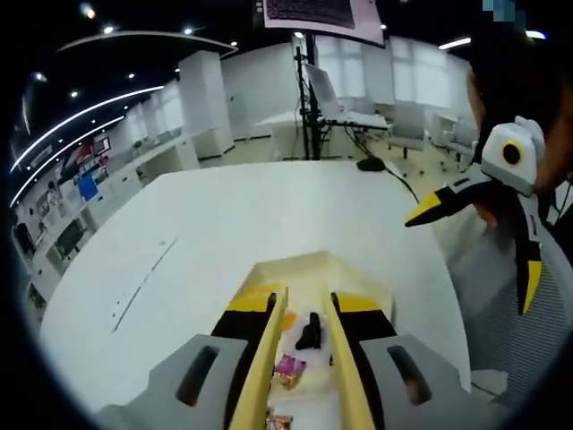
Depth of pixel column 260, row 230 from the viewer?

389 mm

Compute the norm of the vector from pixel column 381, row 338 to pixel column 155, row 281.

404 mm

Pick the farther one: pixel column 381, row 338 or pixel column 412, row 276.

pixel column 412, row 276

